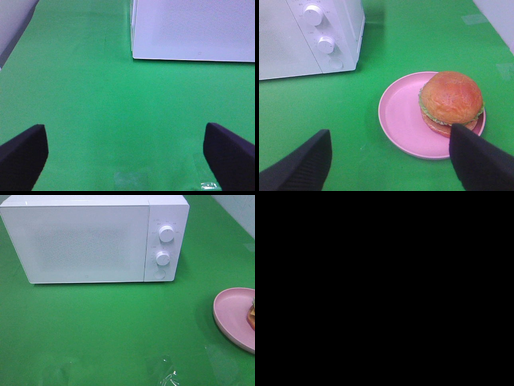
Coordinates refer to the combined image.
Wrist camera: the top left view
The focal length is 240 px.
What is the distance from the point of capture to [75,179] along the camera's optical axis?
29.8 cm

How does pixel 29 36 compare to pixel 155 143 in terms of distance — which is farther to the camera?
pixel 29 36

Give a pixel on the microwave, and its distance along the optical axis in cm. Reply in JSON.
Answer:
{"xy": [191, 28], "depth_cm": 41.2}

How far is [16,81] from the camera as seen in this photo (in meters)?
0.409

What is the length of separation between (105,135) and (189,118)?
0.132 meters

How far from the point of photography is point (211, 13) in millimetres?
392

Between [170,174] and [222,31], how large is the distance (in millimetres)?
263

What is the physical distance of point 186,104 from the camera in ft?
1.294

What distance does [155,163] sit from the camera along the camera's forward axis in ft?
1.045

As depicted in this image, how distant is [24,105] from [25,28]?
276mm

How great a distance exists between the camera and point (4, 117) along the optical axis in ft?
1.169

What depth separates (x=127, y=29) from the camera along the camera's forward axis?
53.9 centimetres

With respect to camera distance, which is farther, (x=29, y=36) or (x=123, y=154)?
(x=29, y=36)

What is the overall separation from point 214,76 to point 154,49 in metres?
0.121

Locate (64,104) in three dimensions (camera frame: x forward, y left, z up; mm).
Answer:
(381, 103, -12)

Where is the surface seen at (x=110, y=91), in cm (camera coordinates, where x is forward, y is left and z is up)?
(40.5, 3.2, 0.9)

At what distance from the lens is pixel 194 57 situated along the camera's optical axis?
0.462m
